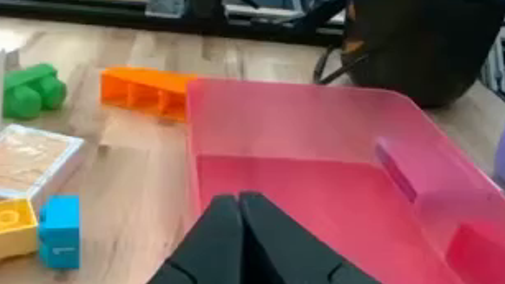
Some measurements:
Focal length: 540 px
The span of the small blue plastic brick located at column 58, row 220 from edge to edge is 0.9 inches.
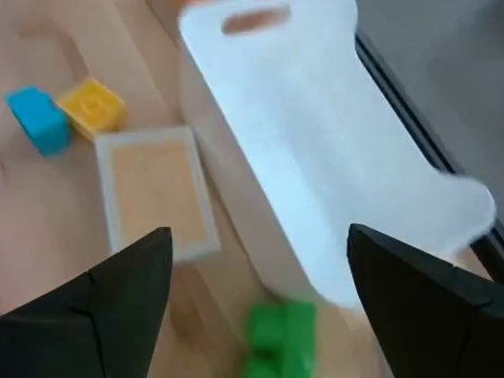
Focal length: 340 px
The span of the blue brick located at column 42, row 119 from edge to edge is 0.9 inches.
